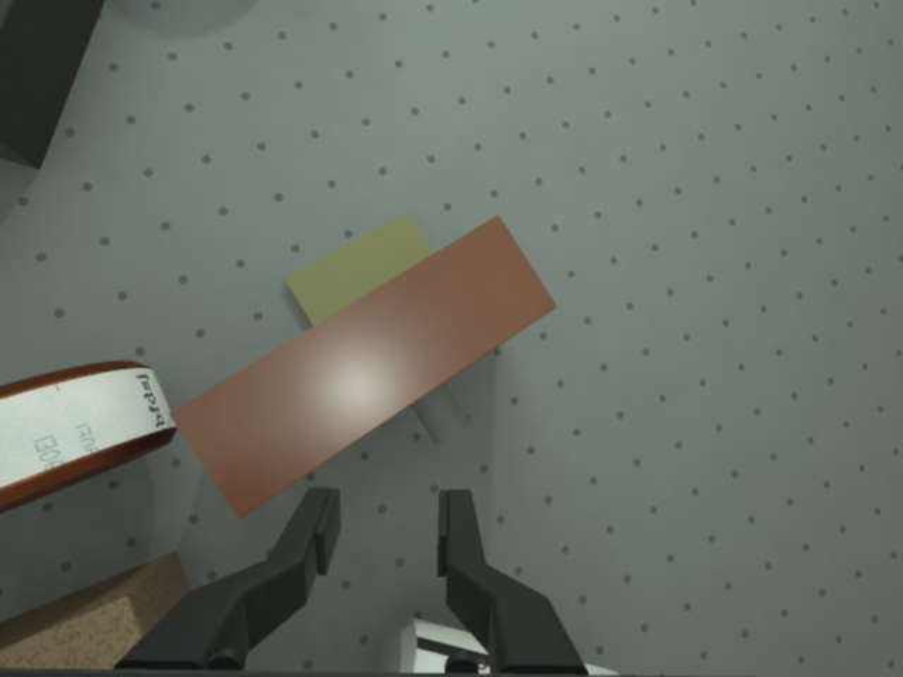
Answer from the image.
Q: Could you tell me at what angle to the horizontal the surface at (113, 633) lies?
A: 0 degrees
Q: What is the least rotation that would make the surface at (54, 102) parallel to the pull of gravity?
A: 0 degrees
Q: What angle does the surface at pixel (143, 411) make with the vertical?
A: 18 degrees
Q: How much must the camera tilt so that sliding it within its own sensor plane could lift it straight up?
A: 78 degrees
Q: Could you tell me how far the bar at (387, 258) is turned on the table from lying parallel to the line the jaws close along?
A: 33 degrees
